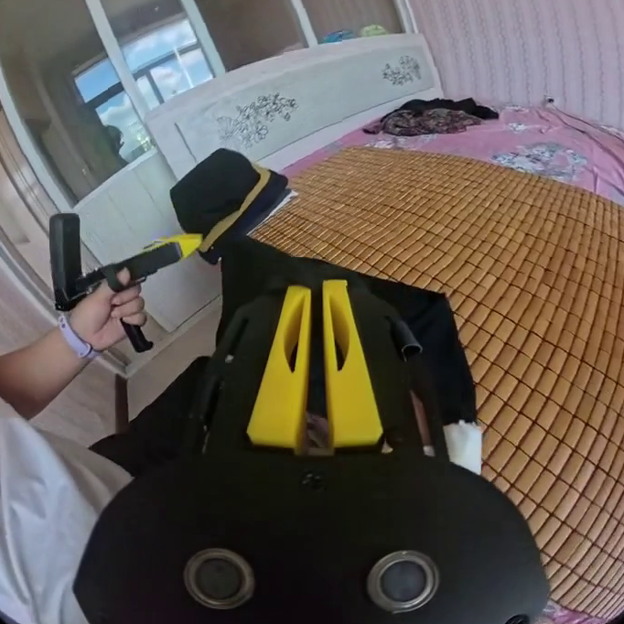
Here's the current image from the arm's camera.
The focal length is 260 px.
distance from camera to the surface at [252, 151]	1.184 m.
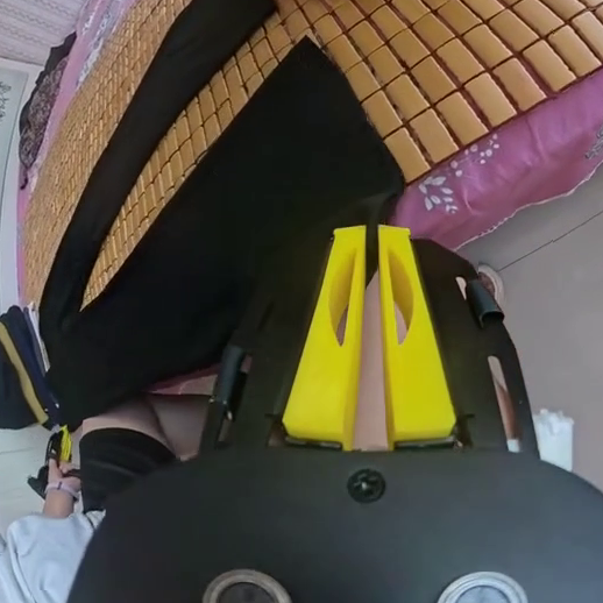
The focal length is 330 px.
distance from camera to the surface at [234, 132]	0.346 m.
